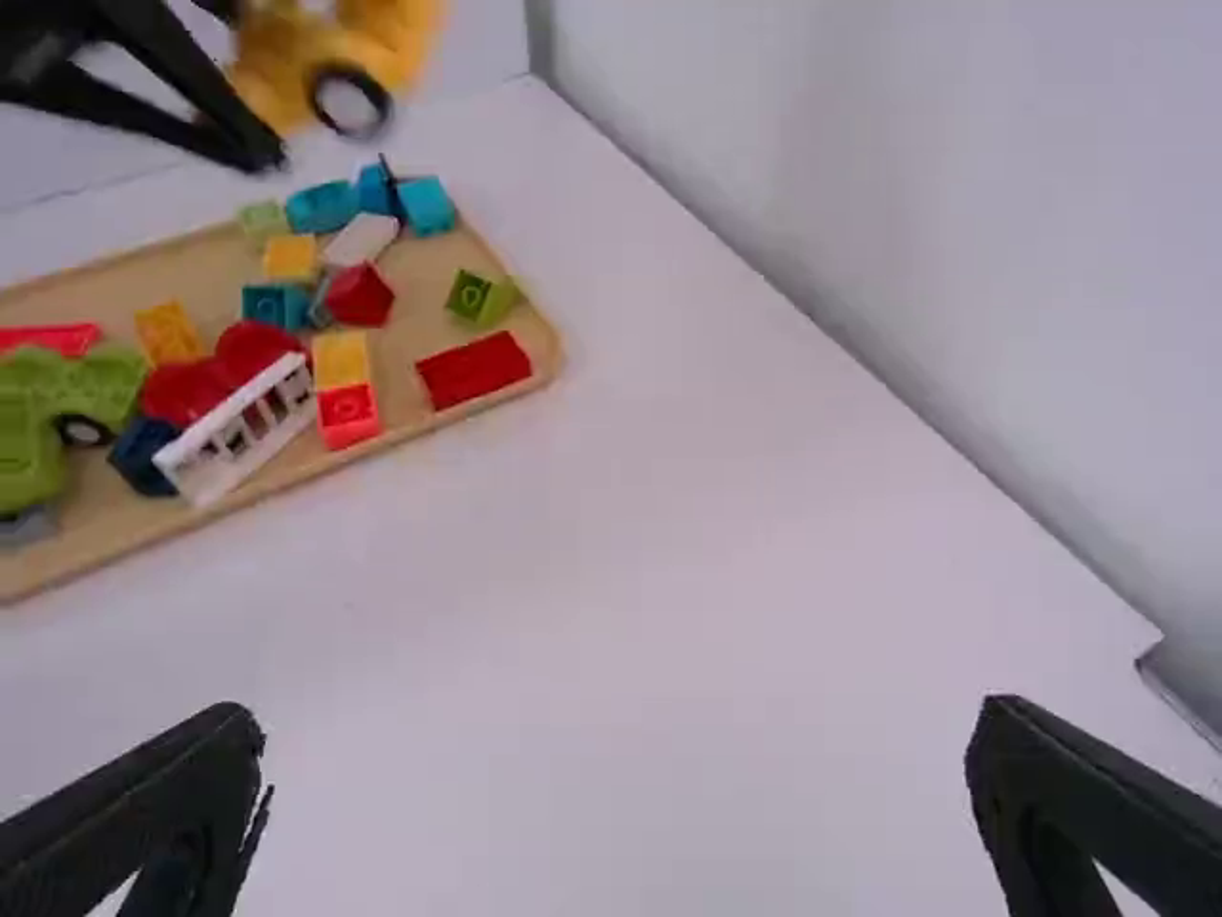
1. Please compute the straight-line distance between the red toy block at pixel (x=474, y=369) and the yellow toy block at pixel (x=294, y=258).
roughly 7 inches
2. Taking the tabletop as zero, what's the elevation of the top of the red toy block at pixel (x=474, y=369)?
roughly 1 inch
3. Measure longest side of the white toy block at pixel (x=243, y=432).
roughly 4 inches
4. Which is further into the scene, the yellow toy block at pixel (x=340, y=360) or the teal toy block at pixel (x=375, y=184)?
the teal toy block
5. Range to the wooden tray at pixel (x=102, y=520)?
roughly 16 inches
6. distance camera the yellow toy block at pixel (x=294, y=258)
roughly 21 inches
